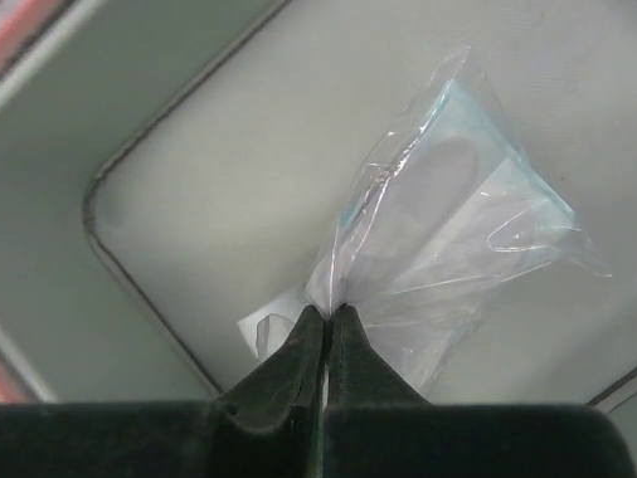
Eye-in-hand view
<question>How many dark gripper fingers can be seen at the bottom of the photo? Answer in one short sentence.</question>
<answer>There are two gripper fingers.</answer>
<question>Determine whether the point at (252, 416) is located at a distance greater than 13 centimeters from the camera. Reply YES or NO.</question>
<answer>NO</answer>
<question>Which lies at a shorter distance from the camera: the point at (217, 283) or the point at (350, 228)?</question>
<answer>the point at (350, 228)</answer>
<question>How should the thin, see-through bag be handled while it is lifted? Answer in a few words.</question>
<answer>Lift slowly and avoid tearing it</answer>
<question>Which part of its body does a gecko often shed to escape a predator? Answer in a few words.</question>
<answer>Its tail</answer>
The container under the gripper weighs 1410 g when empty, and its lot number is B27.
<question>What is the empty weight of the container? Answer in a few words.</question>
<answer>1410 g</answer>
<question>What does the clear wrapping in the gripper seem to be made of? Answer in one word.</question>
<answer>Plastic</answer>
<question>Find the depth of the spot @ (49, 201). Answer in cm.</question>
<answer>approximately 19.6 centimeters</answer>
